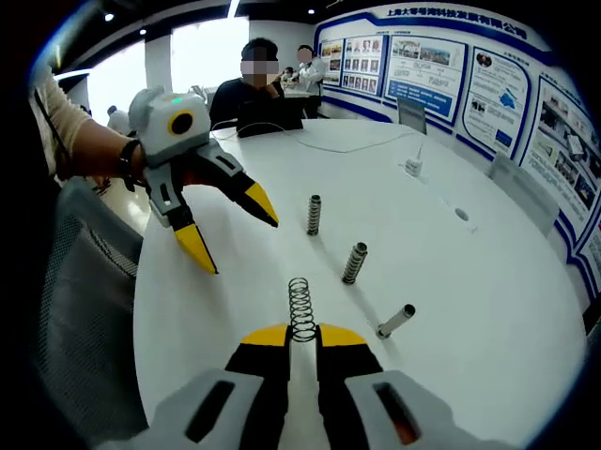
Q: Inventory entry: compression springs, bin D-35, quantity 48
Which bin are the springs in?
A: Bin D-35
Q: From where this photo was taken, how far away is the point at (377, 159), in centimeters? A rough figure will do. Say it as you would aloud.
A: forty-seven centimetres
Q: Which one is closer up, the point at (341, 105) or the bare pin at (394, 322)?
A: the bare pin at (394, 322)
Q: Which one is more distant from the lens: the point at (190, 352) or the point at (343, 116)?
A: the point at (343, 116)
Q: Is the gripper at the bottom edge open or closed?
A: It is nearly closed, with its yellow-tipped fingers close together at a spring.
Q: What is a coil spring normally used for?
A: It stores energy and pushes back when it is compressed.
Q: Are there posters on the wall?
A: Yes, there are.
